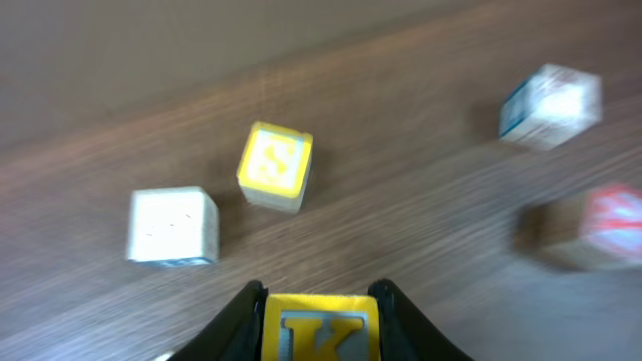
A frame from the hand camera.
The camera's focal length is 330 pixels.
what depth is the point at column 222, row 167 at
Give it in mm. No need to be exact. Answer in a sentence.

Seen from the camera, the point at column 222, row 167 lies at a depth of 184 mm.

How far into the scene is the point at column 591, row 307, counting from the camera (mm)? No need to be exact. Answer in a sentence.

The z-distance from the camera to the point at column 591, row 307 is 169 mm.

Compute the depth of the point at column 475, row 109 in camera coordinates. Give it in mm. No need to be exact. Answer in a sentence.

Along the camera's viewing axis, the point at column 475, row 109 is 206 mm out.

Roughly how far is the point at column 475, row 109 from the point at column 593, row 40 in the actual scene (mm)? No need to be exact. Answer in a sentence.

As the crow flies, the point at column 475, row 109 to the point at column 593, row 40 is 115 mm.

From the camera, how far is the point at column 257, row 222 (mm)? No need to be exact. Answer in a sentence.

The z-distance from the camera to the point at column 257, row 222 is 175 mm.

